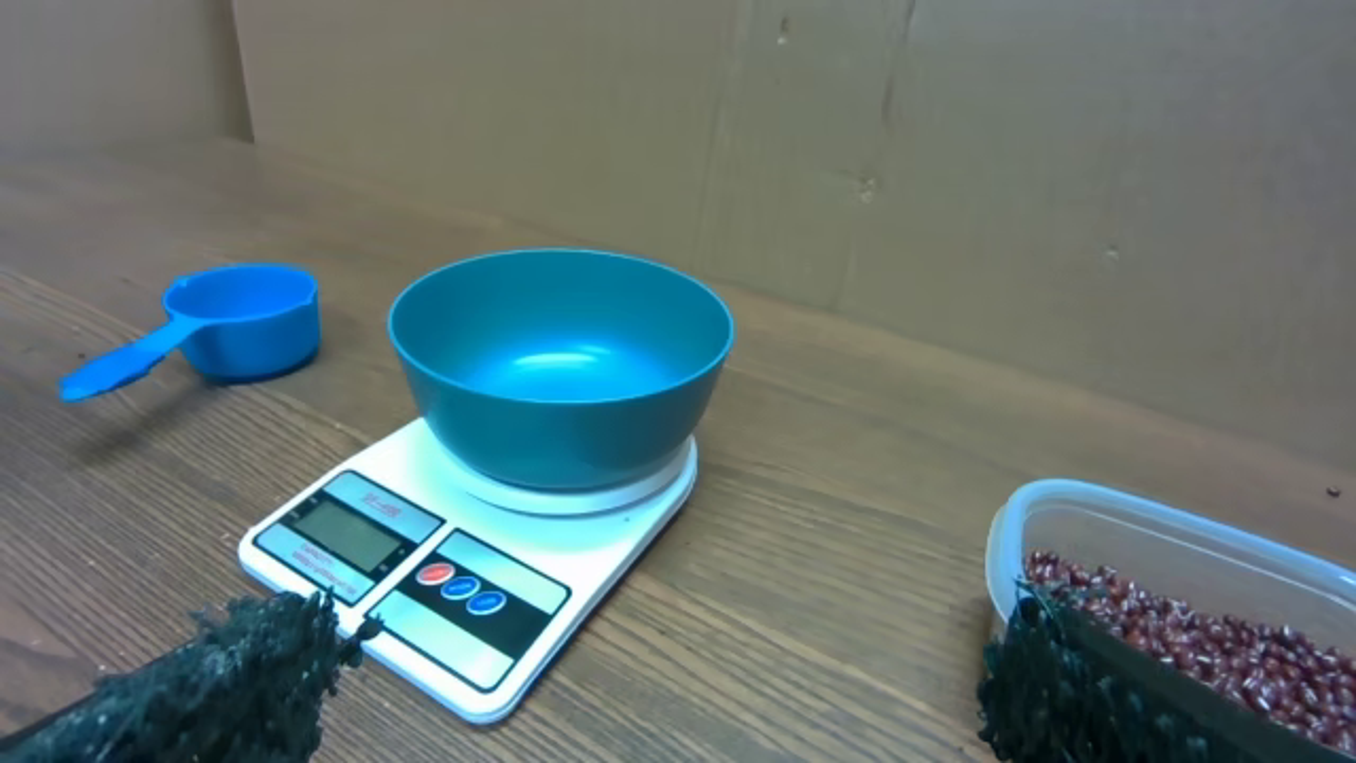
please estimate depth for the display at <331, 526>
Reply in plain English. Looking through the camera, the display at <331, 526> is about 31.6 centimetres away.
How far away from the viewer does the small blue scoop at <261, 325> sit? Reply in plain English. In this image, the depth of the small blue scoop at <261, 325> is roughly 42.4 centimetres.
Distance of the small blue scoop at <261, 325> relative to the white scale at <482, 562>? Reply in plain English. As the crow flies, the white scale at <482, 562> to the small blue scoop at <261, 325> is 23.7 centimetres.
closest to cam between the blue bowl at <562, 342> and the white scale at <482, 562>? Reply in plain English. Comparing how far the blue bowl at <562, 342> and the white scale at <482, 562> are from the camera, the nearer is the white scale.
